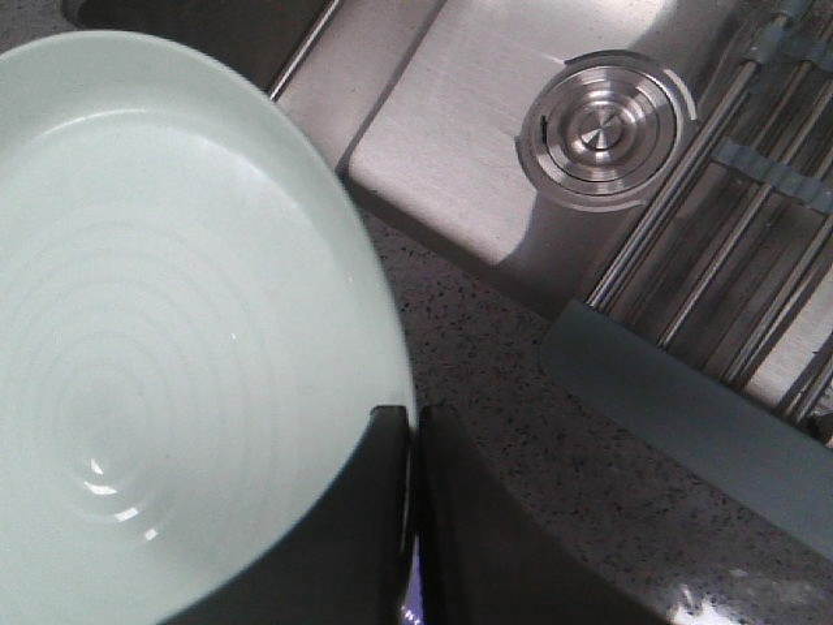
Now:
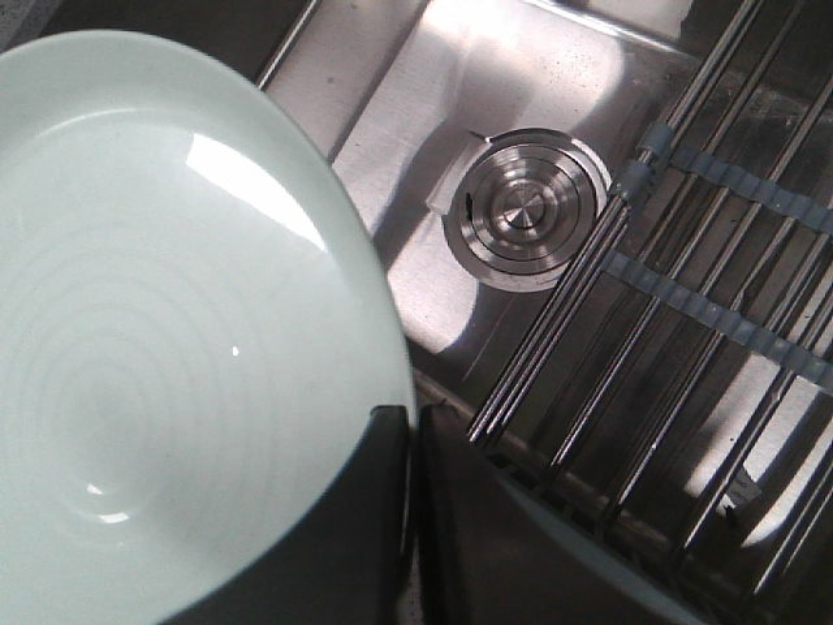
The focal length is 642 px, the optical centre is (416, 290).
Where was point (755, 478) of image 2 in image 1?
out of view
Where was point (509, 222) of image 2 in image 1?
[585, 143]
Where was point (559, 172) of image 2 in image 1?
[638, 94]
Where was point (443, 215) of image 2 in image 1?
[516, 138]
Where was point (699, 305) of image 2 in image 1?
[813, 189]
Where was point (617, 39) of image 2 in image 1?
out of view
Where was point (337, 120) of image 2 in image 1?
[406, 45]
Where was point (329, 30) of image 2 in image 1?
out of view
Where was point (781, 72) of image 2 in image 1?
out of view
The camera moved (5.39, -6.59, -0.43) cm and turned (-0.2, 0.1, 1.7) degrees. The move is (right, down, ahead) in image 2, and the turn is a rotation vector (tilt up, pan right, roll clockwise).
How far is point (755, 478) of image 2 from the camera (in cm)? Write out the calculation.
Match in image 1: out of view, so can't triangulate
Depth ≈ 42.0 cm
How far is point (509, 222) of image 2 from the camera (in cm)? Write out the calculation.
Match in image 1: (585, 143)
Lens distortion: small
Without the rotation = (585, 143) rotated by (0.2, -0.1, -1.7) degrees = (579, 136)
Shift in y = 136 - 222 = -86 px
Pixels from centre = 136 - 290 = -154 px
Depth = (focal length · move down - pixels from centre · move ahead) / shift = (642 · (-6.59) - (-154) · (-0.43)) / (-86) = (-4230.78 - 66.22) / (-86) = -4297 / (-86) = 50.0 cm
